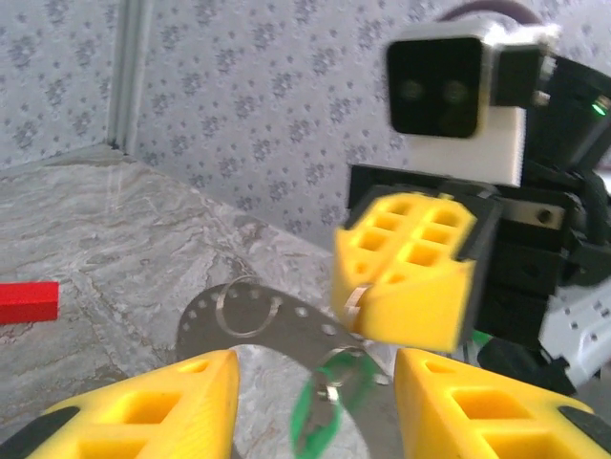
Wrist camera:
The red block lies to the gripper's left.
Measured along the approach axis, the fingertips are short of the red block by 23 centimetres.
